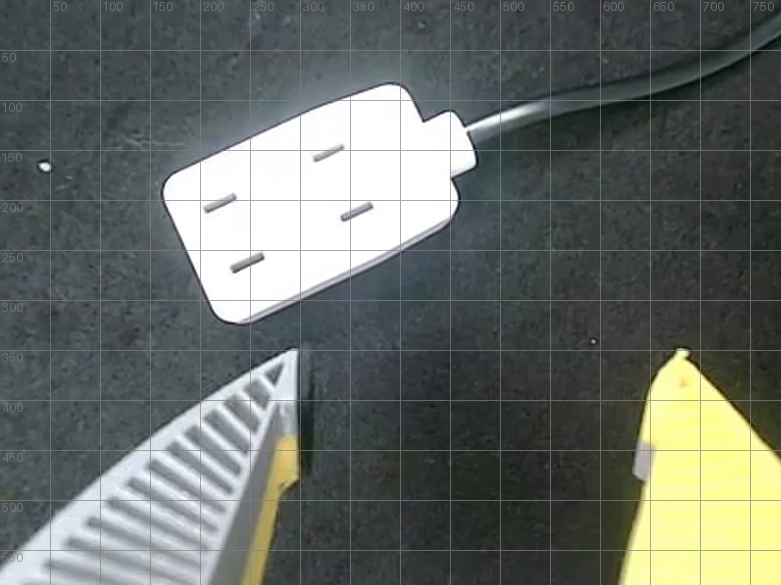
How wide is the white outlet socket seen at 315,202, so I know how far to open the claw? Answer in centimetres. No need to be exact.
I'd estimate 3 centimeters.

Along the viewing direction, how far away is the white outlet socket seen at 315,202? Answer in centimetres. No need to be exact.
14 centimeters or so.

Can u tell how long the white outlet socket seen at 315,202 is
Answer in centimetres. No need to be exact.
Looks like 6 centimeters.

